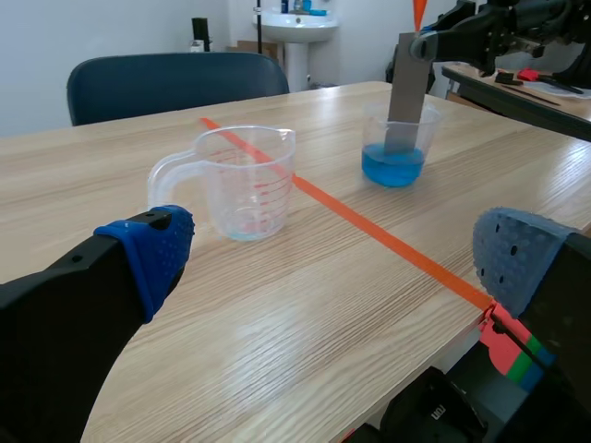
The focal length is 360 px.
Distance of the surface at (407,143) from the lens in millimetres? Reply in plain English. The distance from the camera to the surface at (407,143) is 415 mm.
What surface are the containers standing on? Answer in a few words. A light wood-grain table
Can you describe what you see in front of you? I see a wooden-topped table with two clear containers on it, and a strip of orange tape running across the surface. One container is a measuring jug with a handle, and the other holds blue liquid, with a second robot gripper above it. A dark chair stands behind the table, and a white sink is against the far wall.
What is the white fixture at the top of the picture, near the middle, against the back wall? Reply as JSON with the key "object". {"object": "sink"}
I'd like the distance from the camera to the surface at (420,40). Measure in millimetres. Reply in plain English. The distance from the camera to the surface at (420,40) is 373 mm.
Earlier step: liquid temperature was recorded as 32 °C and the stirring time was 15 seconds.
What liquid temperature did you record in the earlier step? The recorded liquid temperature was 32 °C.
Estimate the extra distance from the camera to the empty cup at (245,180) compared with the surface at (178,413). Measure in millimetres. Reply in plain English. The empty cup at (245,180) is farther from the camera than the surface at (178,413) by 82 mm.
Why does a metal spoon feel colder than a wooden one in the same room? Metal conducts heat away from your hand faster than wood does.
